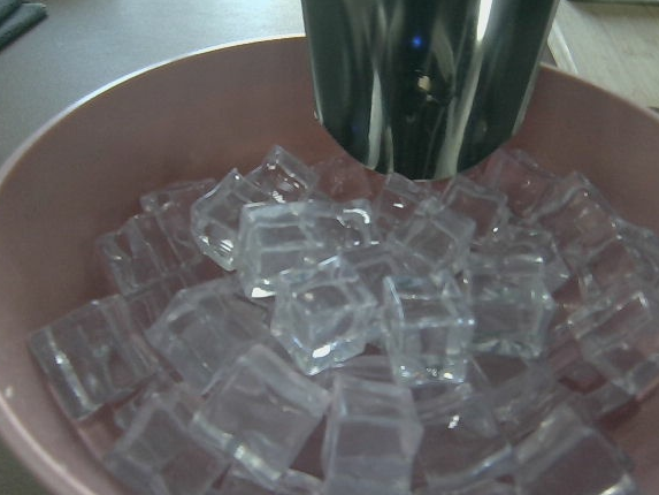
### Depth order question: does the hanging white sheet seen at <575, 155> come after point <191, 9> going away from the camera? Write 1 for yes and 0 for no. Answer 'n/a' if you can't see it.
n/a

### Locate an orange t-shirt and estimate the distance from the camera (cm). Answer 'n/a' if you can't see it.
n/a

